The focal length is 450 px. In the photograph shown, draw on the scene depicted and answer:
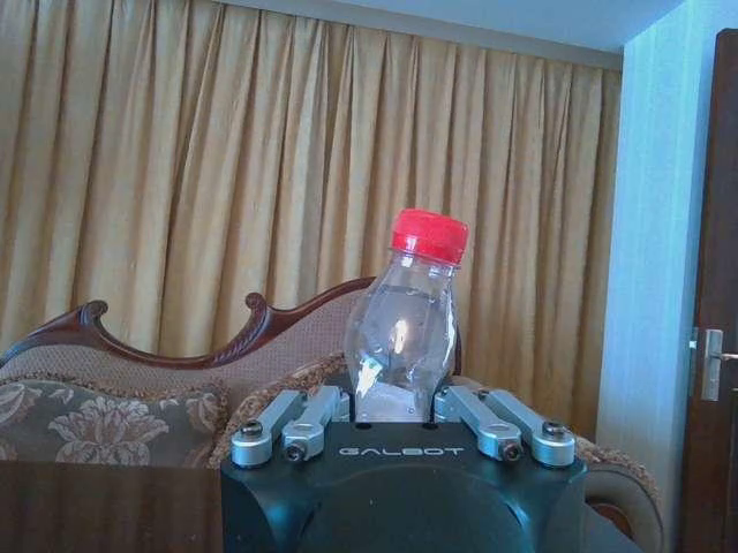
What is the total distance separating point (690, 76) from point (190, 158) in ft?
6.963

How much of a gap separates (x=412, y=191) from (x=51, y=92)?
5.823 feet

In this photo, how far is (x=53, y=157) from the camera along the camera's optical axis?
2076 millimetres

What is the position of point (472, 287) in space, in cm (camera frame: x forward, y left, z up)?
(236.8, -56.4, -4.2)

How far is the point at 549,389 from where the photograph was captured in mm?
2452

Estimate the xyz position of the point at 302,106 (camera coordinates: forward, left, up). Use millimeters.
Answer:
(2230, 307, 858)

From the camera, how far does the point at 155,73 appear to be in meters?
2.157

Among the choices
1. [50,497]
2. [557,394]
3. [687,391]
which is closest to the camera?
[50,497]

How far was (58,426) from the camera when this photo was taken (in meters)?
1.294

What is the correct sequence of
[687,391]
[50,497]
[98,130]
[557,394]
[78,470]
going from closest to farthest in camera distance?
[50,497], [78,470], [687,391], [98,130], [557,394]

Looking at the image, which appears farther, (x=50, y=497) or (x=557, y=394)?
(x=557, y=394)

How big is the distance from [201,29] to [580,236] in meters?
2.230

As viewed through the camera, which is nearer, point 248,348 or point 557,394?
point 248,348

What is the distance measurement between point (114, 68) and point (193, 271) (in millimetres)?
1030

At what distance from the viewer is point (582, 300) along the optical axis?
8.058 feet

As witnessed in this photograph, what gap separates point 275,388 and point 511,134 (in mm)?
1849

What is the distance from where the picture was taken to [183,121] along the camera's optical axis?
2161 mm

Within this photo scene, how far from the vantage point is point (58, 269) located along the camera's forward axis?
6.812 ft

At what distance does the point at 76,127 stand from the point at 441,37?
1.851 m

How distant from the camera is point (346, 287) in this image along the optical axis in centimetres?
173.8

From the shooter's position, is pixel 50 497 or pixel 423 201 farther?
pixel 423 201

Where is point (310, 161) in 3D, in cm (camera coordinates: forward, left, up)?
(222.6, 26.6, 58.1)

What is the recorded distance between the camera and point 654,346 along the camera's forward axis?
1.725 meters
